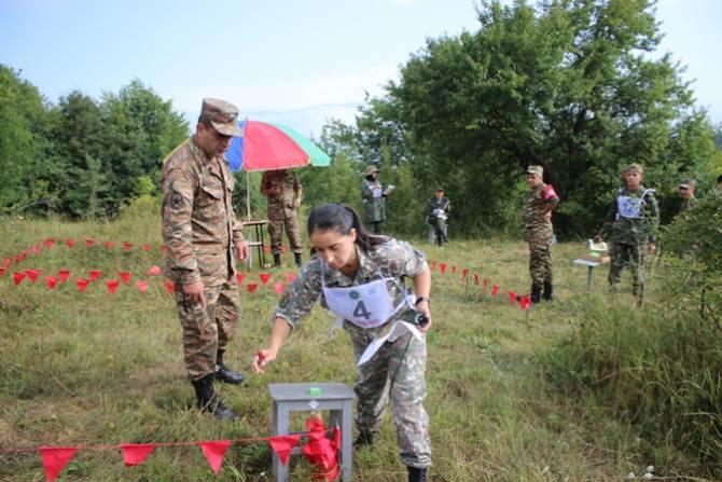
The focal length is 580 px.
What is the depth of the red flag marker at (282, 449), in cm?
275.4
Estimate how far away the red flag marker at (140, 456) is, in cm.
258.4
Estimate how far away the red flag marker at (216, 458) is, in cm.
269.9
